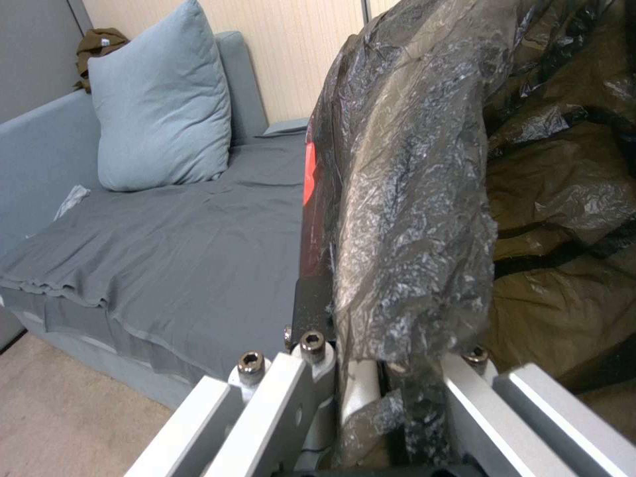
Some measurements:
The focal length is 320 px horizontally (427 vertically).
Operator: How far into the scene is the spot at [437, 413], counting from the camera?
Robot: Approx. 82 millimetres.
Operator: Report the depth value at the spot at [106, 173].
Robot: Approx. 1138 millimetres.
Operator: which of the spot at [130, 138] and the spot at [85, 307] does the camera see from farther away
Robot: The spot at [130, 138].
